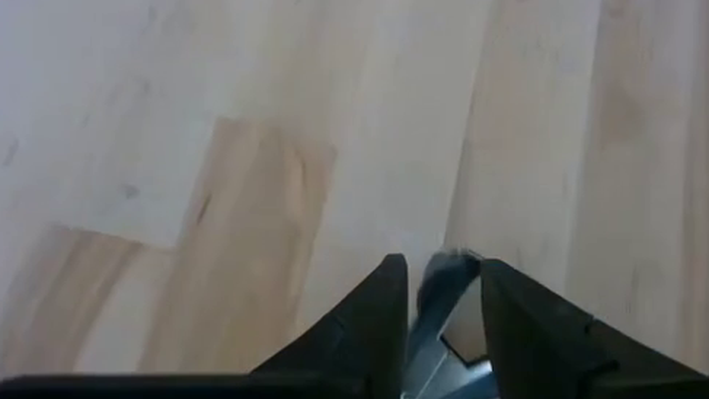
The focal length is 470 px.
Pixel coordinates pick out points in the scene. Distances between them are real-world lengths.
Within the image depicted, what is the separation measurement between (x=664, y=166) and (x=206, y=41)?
0.219 metres

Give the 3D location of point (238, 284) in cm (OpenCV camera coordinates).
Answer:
(-4.5, 3.4, 19.2)

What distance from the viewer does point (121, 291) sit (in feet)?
0.620

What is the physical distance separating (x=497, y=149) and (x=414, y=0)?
8.0cm

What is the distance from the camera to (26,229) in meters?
0.191

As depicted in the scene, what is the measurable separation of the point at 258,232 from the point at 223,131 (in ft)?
0.147

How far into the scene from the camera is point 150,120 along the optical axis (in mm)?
201

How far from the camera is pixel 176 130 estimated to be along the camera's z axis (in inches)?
7.92

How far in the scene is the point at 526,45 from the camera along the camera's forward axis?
0.219 m

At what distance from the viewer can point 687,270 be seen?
0.671 ft

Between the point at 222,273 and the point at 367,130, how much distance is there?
0.084 meters

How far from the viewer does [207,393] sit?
1.45 inches

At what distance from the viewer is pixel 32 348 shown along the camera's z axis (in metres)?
0.184

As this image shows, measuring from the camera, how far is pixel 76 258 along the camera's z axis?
19.0 cm

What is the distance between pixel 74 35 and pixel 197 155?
71mm

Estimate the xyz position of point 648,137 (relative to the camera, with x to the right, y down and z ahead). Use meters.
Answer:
(0.143, -0.030, 0.215)

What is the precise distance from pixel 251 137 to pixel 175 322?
3.10 inches

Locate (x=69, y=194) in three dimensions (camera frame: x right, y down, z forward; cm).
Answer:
(-11.0, -0.2, 19.4)
